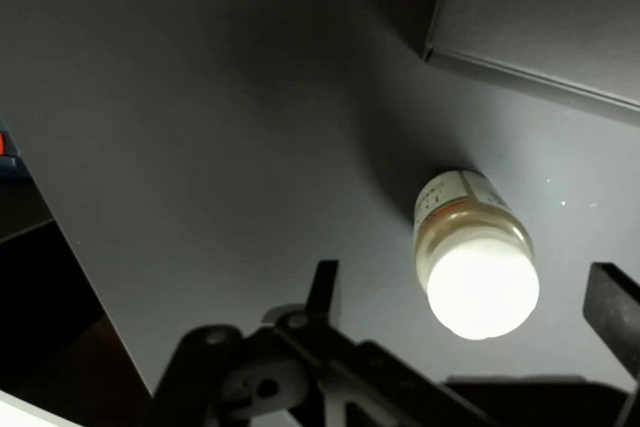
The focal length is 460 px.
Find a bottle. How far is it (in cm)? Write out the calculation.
Position in the image: (473, 248)
Edges: (415, 264), (531, 243)
Size in pixels = √((531 − 415)² + (264 − 243)²) = 118 px
Actual size ≈ 4.6 cm
Distance = focal length × actual size ÷ size in pixels = 460 × 4.6 ÷ 118 = 17.9 cm
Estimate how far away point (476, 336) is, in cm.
17.3
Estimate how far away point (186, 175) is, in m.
0.273
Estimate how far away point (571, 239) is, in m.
0.269
